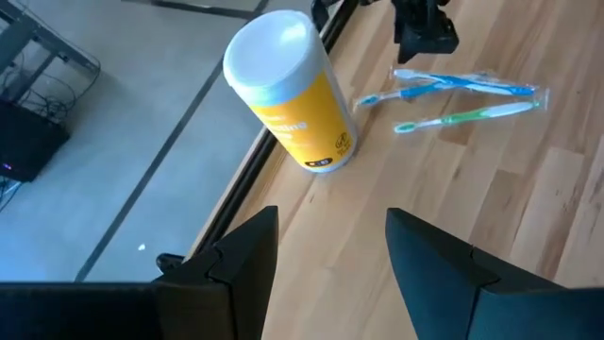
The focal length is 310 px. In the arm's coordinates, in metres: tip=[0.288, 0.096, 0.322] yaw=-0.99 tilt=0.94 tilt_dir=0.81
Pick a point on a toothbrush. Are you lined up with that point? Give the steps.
Toothbrush: pixel (516, 108)
Spot straight below the gripper: (391, 320)
Error right in the picture ≈ 0.203 m
Error up in the picture ≈ 0.244 m
Picture right, in the arm's axes = (cos(yaw), sin(yaw)) = (cos(-0.99), sin(-0.99)) = (0.549, -0.836)
Picture up, in the arm's axes = (-sin(yaw), cos(yaw)) = (0.836, 0.549)
Move = error right · picture right + error up · picture up = 0.203 · (0.549, -0.836) + 0.244 · (0.836, 0.549) = (0.315, -0.036) m
Goal = tip + move = (0.288, 0.096) + (0.315, -0.036) = (0.603, 0.060) m
Distance to move = √(0.315² + (-0.036)²) = 0.317 m
Lined up (within 0.02 m)? 0.317 ≥ 0.02, so no
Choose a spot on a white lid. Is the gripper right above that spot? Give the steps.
White lid: pixel (271, 62)
Spot straight below the gripper: (391, 320)
Error right in the picture ≈ -0.069 m
Error up in the picture ≈ 0.210 m
Picture right, in the arm's axes = (cos(yaw), sin(yaw)) = (cos(-0.99), sin(-0.99)) = (0.549, -0.836)
Picture up, in the arm's axes = (-sin(yaw), cos(yaw)) = (0.836, 0.549)
Move = error right · picture right + error up · picture up = -0.069 · (0.549, -0.836) + 0.210 · (0.836, 0.549) = (0.138, 0.173) m
Goal = tip + move = (0.288, 0.096) + (0.138, 0.173) = (0.426, 0.269) m
Distance to move = √(0.138² + 0.173²) = 0.221 m
Lined up (within 0.02 m)? 0.221 ≥ 0.02, so no
